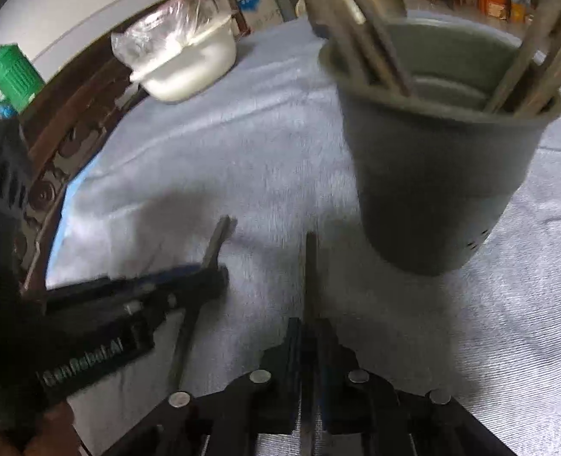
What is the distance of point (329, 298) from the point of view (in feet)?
0.423

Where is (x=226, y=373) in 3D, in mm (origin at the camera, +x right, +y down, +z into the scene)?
(-32, 78, 127)

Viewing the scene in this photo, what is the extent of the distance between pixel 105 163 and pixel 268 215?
342 mm

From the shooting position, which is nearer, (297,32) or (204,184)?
(204,184)

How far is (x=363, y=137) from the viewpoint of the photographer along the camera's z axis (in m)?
0.067

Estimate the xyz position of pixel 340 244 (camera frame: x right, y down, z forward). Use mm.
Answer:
(33, 9, 142)

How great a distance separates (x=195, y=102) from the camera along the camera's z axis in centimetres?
32.3

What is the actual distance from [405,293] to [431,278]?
0.016 metres

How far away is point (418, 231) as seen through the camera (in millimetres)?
84

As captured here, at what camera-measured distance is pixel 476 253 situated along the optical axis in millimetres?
111

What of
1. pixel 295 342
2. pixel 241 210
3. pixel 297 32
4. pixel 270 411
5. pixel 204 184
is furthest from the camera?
pixel 297 32

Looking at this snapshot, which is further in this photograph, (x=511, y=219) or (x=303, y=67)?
(x=303, y=67)

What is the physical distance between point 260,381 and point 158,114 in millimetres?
410

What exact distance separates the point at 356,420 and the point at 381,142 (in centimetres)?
7.8

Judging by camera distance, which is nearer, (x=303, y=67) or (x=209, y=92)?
(x=303, y=67)

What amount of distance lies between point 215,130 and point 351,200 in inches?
6.74

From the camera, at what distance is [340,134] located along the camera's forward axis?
187 millimetres

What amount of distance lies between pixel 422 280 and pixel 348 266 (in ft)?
0.131

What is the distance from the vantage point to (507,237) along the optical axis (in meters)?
0.107

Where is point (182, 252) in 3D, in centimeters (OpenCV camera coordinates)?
(-7.1, 1.7, 18.1)

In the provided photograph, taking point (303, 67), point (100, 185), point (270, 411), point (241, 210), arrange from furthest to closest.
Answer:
point (100, 185) → point (303, 67) → point (241, 210) → point (270, 411)

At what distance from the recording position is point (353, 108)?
63mm

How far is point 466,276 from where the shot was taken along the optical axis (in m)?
0.107
